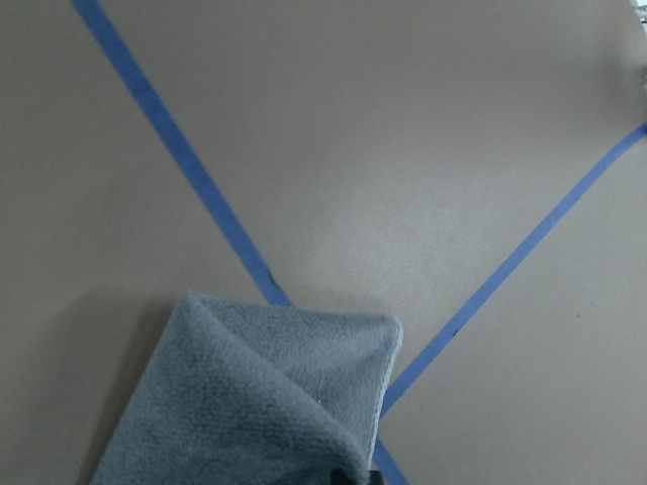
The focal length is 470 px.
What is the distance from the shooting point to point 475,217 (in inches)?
12.18

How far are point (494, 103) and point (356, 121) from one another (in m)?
0.116

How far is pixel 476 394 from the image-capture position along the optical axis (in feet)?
0.991

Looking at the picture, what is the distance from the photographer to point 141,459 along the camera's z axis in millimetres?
184

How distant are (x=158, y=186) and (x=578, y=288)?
31.0 cm

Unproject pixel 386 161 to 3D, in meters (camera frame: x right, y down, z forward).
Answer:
(0.037, -0.049, 0.278)

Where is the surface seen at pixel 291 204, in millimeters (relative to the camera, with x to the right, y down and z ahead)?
(-17, -21, 248)

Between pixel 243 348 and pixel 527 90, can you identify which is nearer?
pixel 243 348

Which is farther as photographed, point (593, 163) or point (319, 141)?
point (593, 163)

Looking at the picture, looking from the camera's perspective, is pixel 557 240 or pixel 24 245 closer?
pixel 24 245

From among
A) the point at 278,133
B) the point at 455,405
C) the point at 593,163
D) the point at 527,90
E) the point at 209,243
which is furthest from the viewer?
the point at 593,163

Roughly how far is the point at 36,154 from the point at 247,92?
10.0 cm

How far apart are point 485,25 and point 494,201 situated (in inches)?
4.82

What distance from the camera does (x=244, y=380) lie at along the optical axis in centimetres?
18.6

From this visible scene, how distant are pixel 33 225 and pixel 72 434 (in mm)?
88

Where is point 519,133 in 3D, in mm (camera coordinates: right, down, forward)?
(139, -79, 333)

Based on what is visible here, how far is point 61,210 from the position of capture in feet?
0.649

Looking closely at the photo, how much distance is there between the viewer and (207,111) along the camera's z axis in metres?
0.229

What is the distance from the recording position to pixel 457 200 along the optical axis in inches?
11.91

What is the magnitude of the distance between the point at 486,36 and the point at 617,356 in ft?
0.879

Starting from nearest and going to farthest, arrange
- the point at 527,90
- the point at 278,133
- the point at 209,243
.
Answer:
the point at 209,243
the point at 278,133
the point at 527,90

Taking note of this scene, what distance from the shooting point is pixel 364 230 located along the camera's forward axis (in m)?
0.268

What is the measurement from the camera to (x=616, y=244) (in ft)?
1.251
